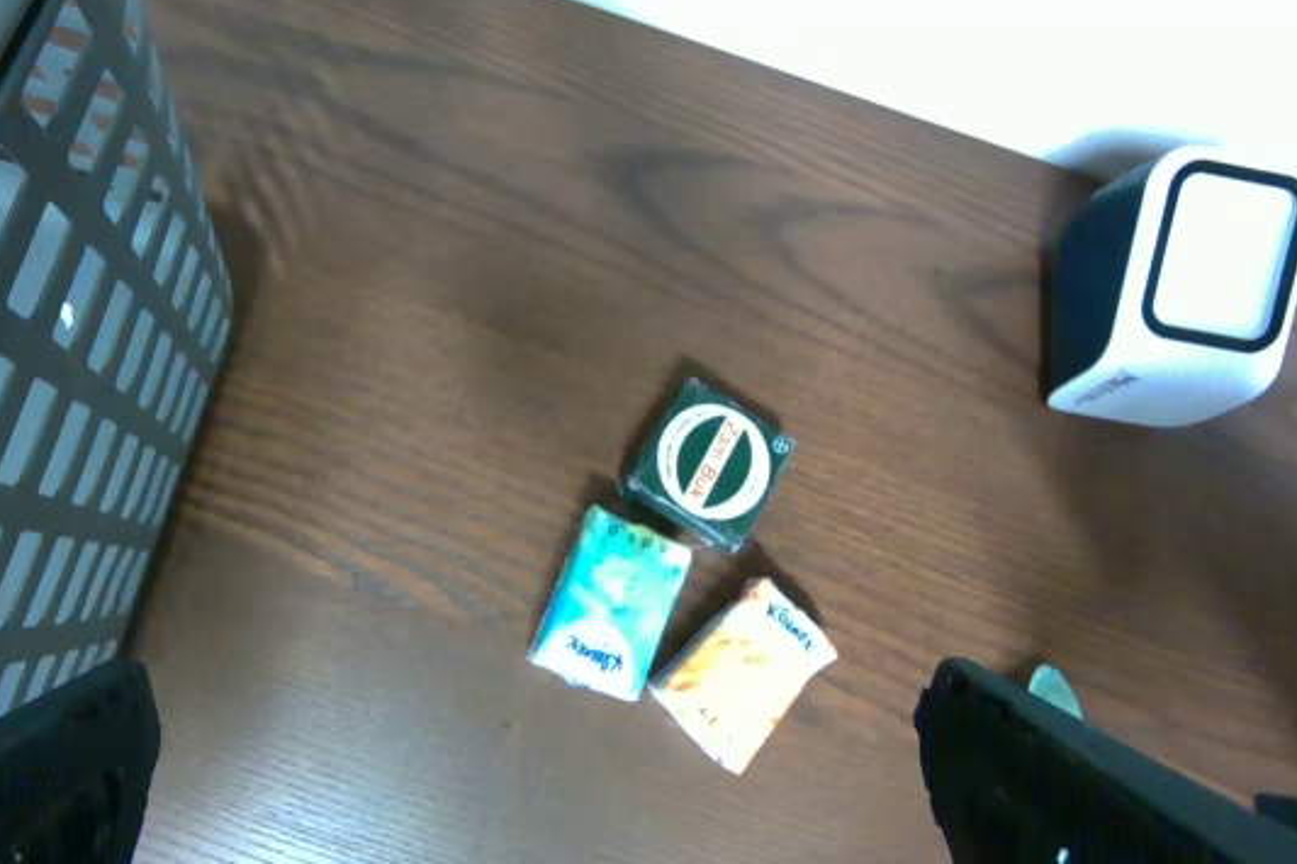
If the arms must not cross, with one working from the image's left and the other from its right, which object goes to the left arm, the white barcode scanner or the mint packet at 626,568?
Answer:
the mint packet
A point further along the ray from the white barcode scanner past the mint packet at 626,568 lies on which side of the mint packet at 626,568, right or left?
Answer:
left
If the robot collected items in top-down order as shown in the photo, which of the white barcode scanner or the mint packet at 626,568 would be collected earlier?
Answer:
the white barcode scanner
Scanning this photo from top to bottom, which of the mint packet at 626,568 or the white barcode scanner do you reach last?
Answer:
the mint packet
